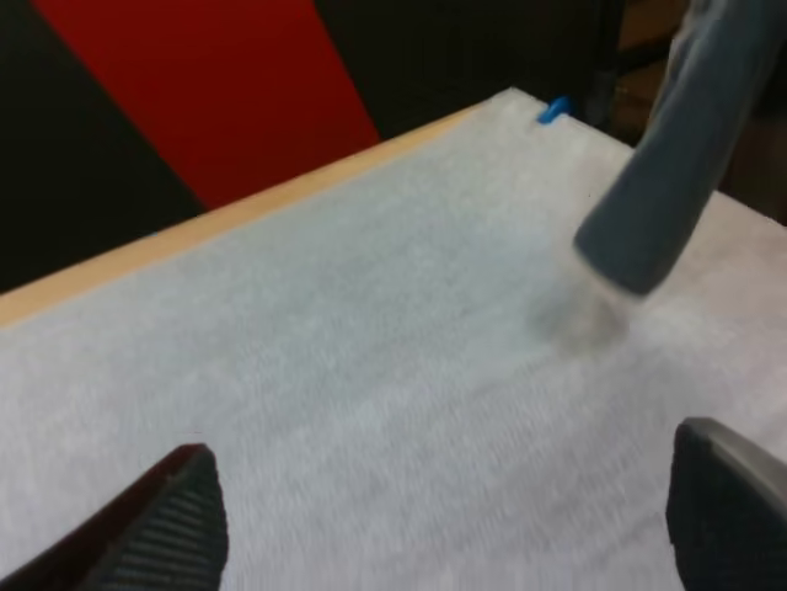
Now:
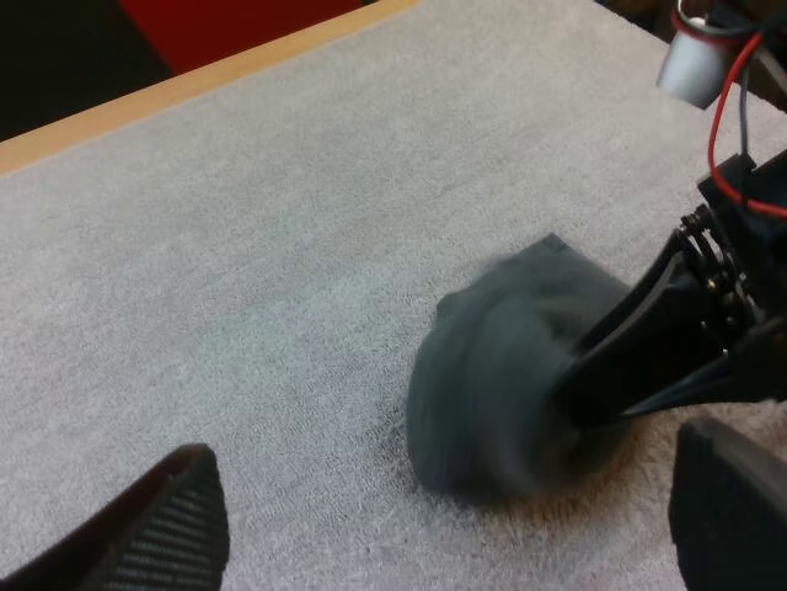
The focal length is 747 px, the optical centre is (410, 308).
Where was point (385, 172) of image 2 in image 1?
[404, 298]
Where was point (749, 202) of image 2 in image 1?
moved
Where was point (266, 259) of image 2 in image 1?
[290, 386]
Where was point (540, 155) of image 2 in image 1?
[553, 278]
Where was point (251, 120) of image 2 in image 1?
[277, 252]
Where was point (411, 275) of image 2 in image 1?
[432, 398]
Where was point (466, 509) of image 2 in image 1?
out of view
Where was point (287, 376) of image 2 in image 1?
[311, 503]
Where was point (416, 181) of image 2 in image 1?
[434, 306]
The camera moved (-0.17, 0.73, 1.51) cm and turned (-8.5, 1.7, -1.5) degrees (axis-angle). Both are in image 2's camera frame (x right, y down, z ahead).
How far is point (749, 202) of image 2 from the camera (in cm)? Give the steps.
Same point in image 1: it moved, so can't triangulate
Depth by eye ~ 24.5 cm
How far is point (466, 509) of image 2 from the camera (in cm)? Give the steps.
Same point in image 1: out of view, so can't triangulate
Depth by eye ~ 41.3 cm
